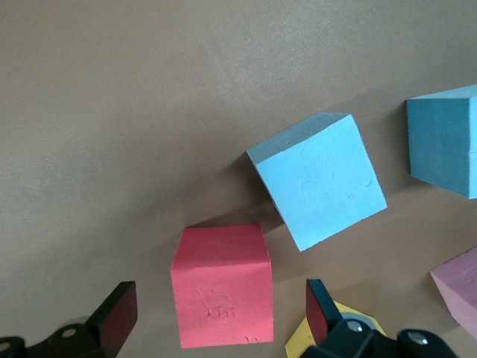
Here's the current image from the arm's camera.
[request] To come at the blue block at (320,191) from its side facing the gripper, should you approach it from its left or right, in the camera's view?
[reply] left
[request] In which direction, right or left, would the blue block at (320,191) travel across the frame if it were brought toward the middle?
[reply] left
